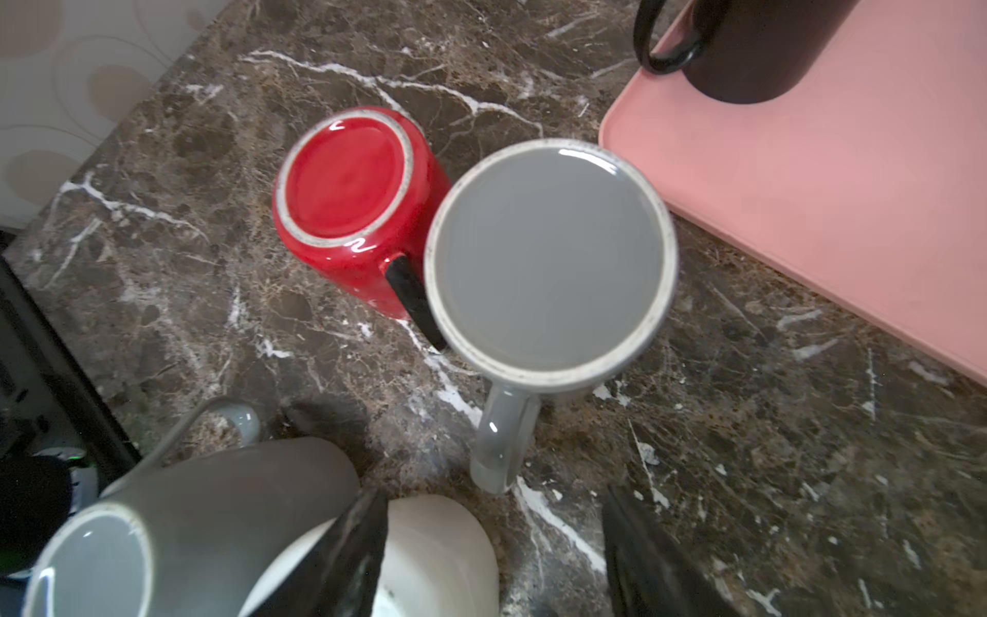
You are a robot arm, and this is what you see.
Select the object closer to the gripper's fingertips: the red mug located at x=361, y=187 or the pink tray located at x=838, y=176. the red mug
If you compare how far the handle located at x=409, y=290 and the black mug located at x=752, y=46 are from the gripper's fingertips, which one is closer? the handle
